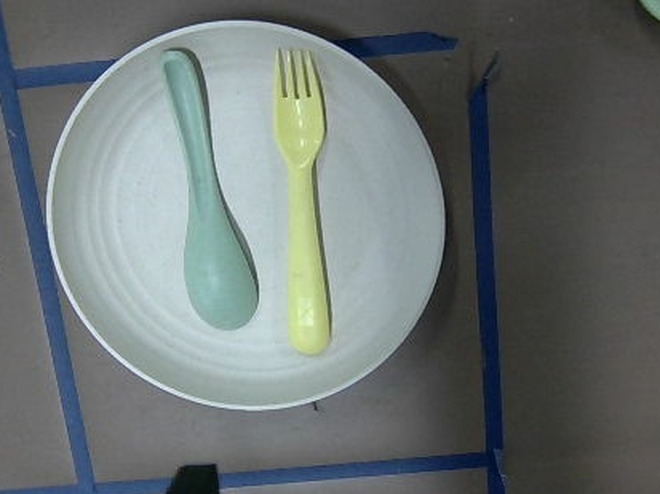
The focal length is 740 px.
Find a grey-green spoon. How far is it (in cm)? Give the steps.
Position in the image: (216, 262)
Opposite edges: (163, 53), (232, 327)
Size in pixels = sqrt((232 - 163)^2 + (327 - 53)^2) = 283 px
Real size: about 14.1 cm
Depth = focal length * real size / size in pixels = 740 * 14.1 / 283 = 36.9 cm
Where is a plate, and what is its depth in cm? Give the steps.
Position in the image: (117, 183)
Opposite edges: (48, 215), (443, 215)
Size in pixels = 443 - 48 = 395 px
Real size: about 19.2 cm
Depth = focal length * real size / size in pixels = 740 * 19.2 / 395 = 36.0 cm
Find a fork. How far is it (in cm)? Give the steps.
Position in the image: (298, 123)
Opposite edges: (297, 49), (305, 352)
Size in pixels = sqrt((305 - 297)^2 + (352 - 49)^2) = 303 px
Real size: about 15.2 cm
Depth = focal length * real size / size in pixels = 740 * 15.2 / 303 = 37.1 cm
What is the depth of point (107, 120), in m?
0.35
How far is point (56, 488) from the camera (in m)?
0.41
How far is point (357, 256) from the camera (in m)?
0.38
